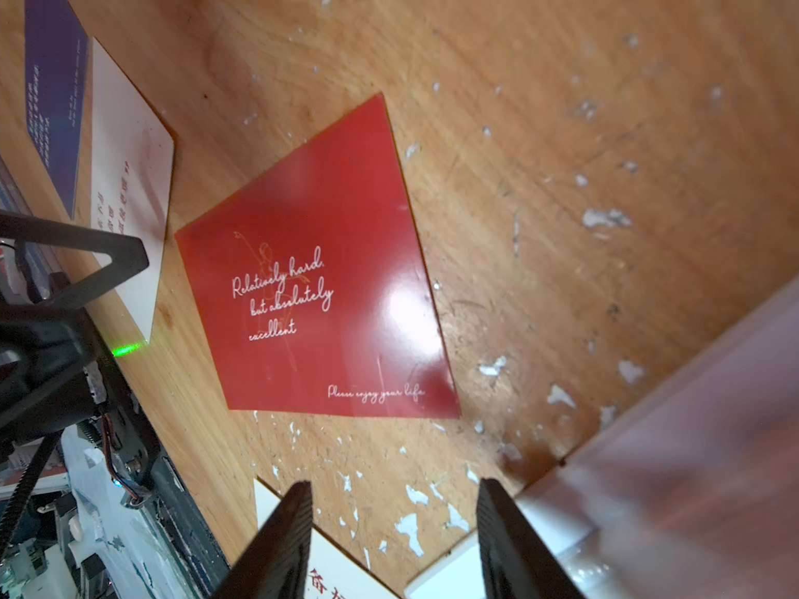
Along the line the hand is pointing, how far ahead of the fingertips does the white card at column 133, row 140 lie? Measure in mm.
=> About 144 mm
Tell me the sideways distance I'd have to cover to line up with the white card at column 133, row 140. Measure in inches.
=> 5.8 in to the left
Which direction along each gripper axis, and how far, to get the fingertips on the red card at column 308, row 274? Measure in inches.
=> 1.4 in to the left; 1.5 in up; 2.4 in forward
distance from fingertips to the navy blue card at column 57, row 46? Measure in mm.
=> About 324 mm
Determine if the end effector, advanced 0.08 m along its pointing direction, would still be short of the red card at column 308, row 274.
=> No
